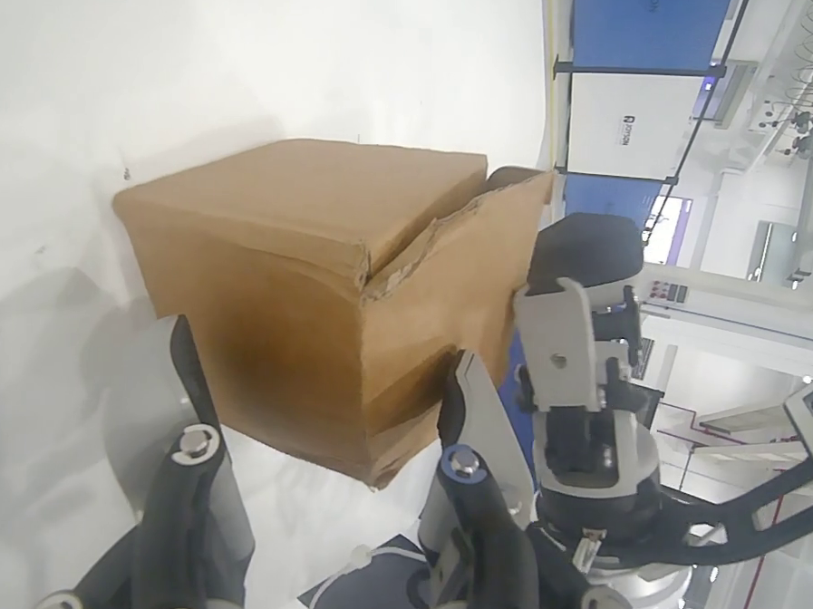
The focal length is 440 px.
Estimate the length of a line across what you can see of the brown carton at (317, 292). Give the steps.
True size ~ 12.9 cm
Edges: (133, 245), (509, 341)
Size in pixels = sqrt((509 - 133)**2 + (341 - 245)**2) = 388 px
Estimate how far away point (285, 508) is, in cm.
25.6
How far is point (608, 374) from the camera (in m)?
0.154
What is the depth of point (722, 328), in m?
5.361
